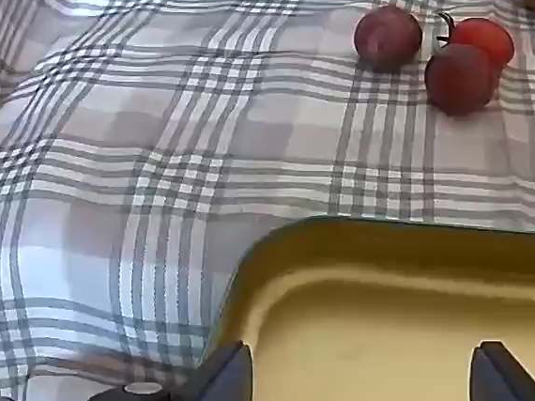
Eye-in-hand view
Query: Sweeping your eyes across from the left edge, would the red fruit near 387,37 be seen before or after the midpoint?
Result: after
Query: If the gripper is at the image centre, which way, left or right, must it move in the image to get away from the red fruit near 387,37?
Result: left
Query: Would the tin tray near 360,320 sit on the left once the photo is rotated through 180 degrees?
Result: yes
